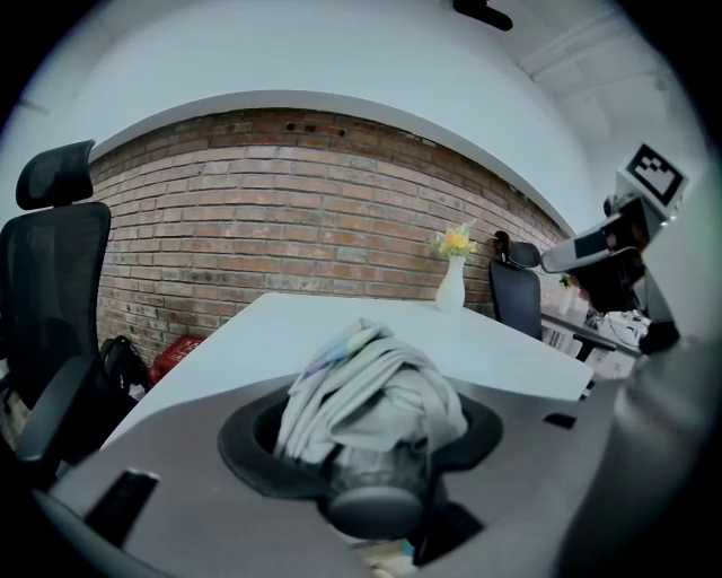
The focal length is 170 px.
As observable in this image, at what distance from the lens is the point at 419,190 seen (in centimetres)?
62.4

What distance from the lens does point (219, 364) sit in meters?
0.193

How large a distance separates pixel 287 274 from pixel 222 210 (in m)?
0.344

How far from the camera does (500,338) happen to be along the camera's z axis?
15.26 inches

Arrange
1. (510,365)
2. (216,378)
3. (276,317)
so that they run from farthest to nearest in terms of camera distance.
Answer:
(276,317), (510,365), (216,378)

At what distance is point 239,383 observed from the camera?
17.3 centimetres

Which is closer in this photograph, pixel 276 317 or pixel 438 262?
pixel 276 317

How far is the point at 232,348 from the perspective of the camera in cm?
23.6

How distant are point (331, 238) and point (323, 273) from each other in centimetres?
12.9

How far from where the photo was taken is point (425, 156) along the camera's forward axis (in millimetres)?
599

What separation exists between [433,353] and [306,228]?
0.542 m

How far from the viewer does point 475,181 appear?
67.2cm

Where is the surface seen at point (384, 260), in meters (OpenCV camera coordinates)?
(0.083, -0.110, 0.650)

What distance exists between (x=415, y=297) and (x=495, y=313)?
0.357 meters

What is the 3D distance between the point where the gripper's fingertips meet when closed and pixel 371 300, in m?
0.541

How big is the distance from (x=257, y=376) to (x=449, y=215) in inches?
33.07

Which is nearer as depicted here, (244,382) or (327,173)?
(244,382)

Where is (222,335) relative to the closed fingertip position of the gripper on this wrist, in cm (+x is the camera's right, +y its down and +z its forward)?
(-26.9, 3.5, 15.1)

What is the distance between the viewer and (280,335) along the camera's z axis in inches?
12.10

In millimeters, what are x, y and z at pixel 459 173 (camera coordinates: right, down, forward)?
(454, -540, 646)

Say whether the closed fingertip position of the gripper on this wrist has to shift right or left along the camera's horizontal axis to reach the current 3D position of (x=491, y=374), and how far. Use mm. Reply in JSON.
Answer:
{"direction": "right", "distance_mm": 219}

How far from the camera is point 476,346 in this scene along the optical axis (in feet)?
1.130

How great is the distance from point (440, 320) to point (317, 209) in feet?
1.821

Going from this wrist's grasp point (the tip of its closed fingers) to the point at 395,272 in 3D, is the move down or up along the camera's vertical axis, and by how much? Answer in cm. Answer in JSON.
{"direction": "up", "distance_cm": 11.7}

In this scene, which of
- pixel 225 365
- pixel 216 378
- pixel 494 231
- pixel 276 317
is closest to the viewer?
pixel 216 378

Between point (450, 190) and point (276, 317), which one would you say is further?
point (450, 190)

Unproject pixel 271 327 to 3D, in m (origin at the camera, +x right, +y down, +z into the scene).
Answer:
(-0.192, 0.083, 0.330)
